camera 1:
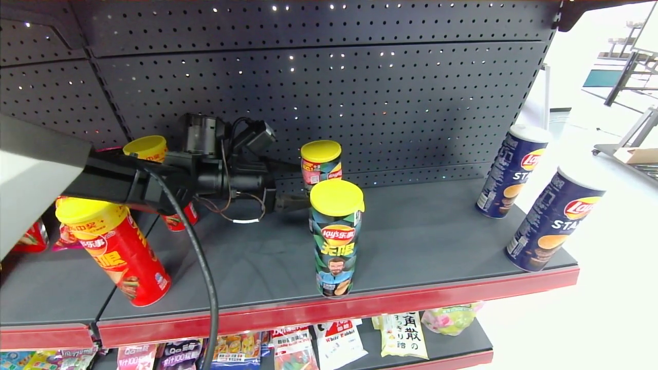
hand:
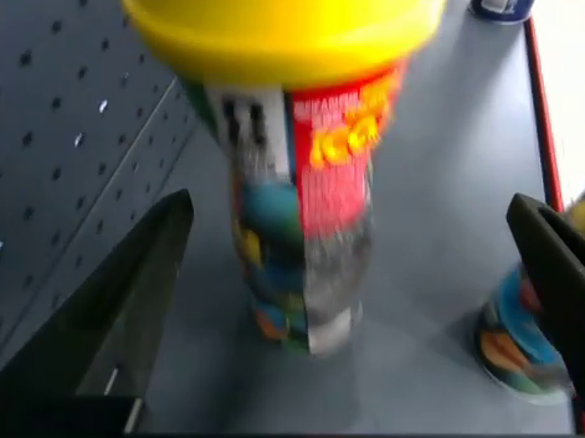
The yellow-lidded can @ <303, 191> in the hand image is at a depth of eleven centimetres.
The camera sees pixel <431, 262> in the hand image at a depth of twenty-six centimetres.
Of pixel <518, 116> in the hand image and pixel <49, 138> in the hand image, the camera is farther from pixel <518, 116> in the hand image.
